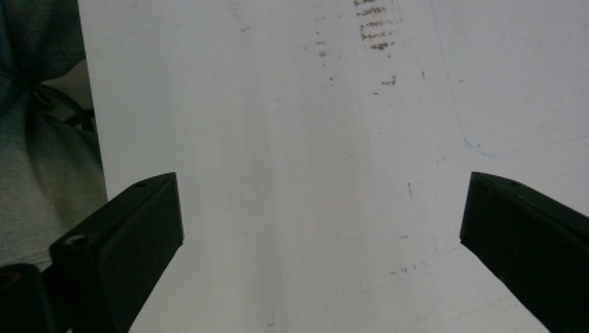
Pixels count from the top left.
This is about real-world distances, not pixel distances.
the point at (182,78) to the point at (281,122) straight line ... 8.5cm.
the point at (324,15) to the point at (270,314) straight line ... 25.1cm.
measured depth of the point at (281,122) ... 24.7cm.
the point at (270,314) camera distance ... 23.1cm.
